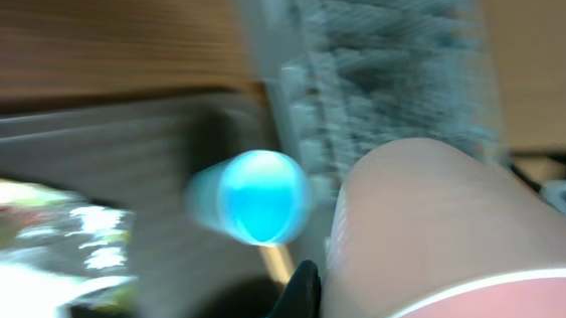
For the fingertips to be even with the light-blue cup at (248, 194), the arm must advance 183 millimeters.
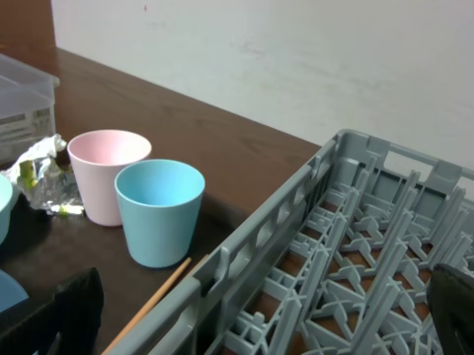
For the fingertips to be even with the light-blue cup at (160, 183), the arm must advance 212 millimeters.
